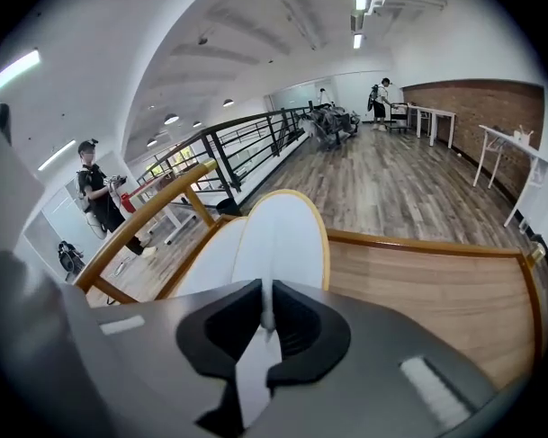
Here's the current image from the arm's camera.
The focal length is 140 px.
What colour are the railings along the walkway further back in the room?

Black

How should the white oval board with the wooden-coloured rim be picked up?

Grip it gently by the rim

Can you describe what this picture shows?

A wide-angle view from a gripper shows a white oval board with a yellowish rim in front of a wooden surface, with people, white tables and black railings in a large white-walled room behind.

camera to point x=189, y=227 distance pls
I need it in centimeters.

166 centimeters.

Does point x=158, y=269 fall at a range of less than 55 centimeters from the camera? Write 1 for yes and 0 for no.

0

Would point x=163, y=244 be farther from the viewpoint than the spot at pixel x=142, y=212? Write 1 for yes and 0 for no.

1

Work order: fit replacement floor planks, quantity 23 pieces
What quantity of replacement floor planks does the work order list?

23 pieces

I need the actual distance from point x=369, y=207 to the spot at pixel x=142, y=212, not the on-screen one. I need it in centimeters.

141 centimeters.

